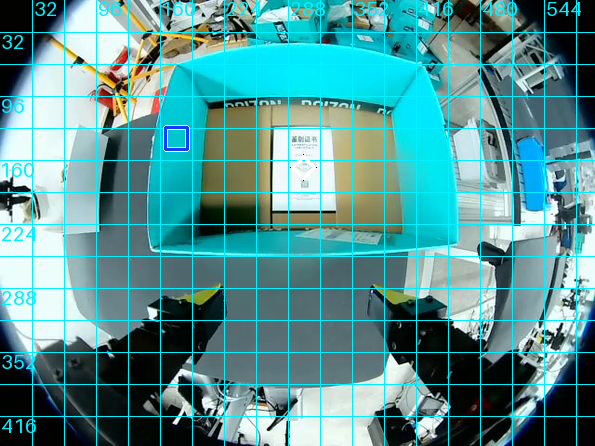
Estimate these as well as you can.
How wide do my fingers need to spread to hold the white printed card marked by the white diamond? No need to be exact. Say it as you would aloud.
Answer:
One hundred twelve millimetres.
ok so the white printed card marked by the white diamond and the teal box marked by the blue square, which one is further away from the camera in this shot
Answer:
The white printed card.
